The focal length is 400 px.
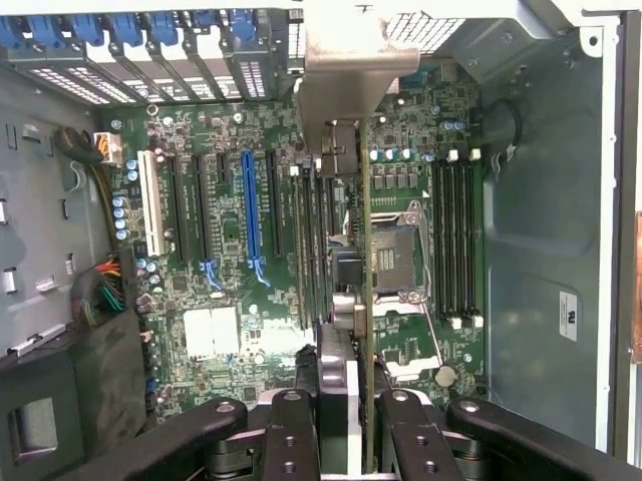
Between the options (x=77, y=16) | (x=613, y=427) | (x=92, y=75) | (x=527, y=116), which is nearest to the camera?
(x=77, y=16)

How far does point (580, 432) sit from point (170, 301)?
0.31 metres

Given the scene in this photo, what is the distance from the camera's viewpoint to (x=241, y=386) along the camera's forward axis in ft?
1.17

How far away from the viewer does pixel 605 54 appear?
0.20 m

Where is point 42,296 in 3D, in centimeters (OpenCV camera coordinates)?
(-17.3, 3.2, 24.3)

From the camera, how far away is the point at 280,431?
87mm

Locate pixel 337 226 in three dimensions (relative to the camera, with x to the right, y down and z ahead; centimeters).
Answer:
(1.5, -1.6, 34.6)

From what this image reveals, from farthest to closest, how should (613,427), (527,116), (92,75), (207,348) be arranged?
(207,348), (527,116), (92,75), (613,427)

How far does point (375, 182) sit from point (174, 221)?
0.18 m

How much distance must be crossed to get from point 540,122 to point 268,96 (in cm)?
20.4

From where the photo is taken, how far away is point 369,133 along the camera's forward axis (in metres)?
0.34

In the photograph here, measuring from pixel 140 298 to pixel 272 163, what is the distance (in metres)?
0.16

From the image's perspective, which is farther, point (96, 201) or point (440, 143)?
point (440, 143)

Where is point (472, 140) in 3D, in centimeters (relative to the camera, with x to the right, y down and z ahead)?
(13.5, -9.2, 34.7)

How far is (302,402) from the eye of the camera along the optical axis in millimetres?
103

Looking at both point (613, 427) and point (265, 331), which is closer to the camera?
point (613, 427)

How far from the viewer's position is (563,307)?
255 mm

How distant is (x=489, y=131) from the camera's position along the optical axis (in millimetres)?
336

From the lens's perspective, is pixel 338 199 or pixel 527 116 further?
pixel 338 199

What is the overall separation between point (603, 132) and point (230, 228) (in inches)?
10.53

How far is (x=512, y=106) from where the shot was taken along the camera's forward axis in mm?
295

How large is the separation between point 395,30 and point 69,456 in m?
0.33

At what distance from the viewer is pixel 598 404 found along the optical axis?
0.22 metres
